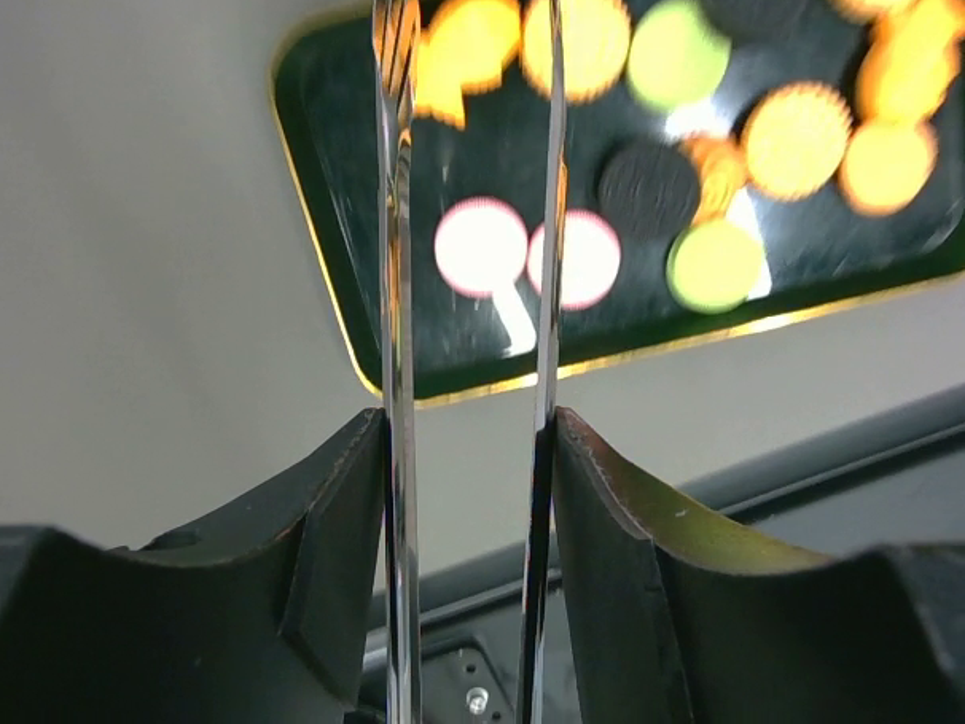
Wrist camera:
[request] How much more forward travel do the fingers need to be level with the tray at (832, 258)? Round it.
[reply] Close to 15cm.
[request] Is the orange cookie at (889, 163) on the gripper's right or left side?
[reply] Right.
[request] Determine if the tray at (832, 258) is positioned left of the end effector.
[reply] Nope.
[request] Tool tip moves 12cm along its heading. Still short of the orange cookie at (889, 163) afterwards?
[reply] Yep.
